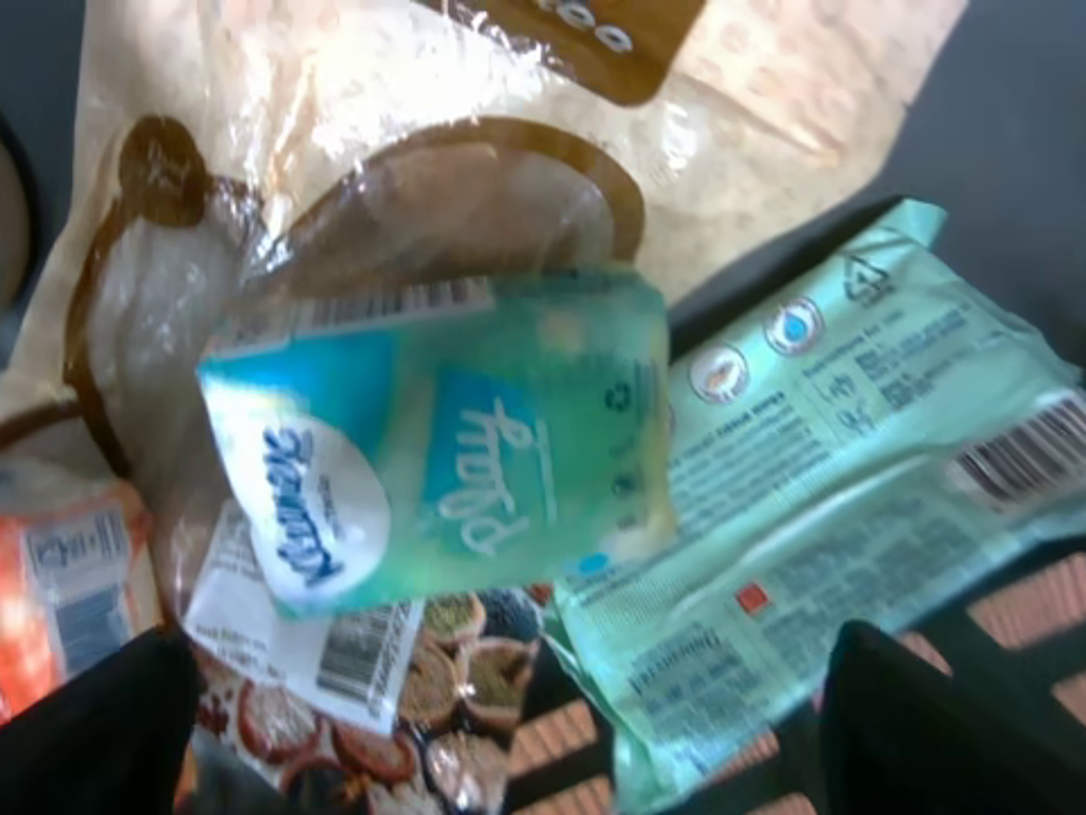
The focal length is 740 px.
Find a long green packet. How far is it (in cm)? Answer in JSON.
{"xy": [897, 449], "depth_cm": 14.5}
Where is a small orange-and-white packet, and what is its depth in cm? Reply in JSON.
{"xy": [21, 533], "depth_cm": 13.3}
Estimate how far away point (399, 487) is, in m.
0.120
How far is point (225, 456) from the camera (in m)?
0.122
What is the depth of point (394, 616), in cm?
15.1
